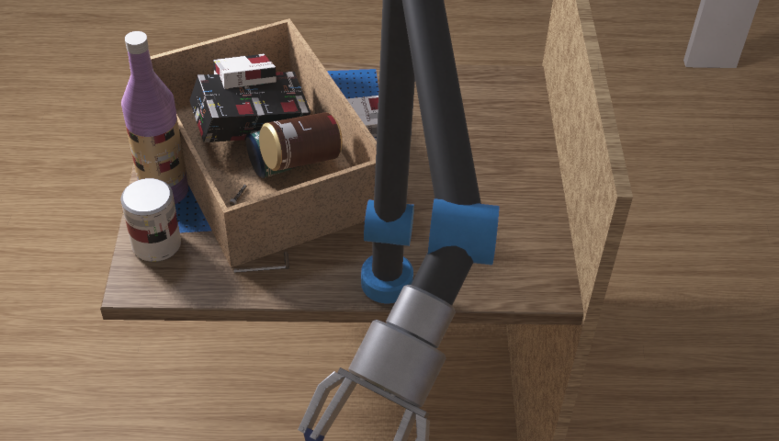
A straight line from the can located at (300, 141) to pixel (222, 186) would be 0.18 m long.
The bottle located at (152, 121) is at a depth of 1.52 m.
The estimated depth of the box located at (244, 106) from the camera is 1.67 m.
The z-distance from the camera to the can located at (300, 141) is 1.58 m.
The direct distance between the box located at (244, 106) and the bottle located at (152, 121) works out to 0.19 m.
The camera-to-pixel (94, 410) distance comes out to 2.20 m.
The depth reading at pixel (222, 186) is 1.68 m.
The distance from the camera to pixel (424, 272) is 0.99 m.
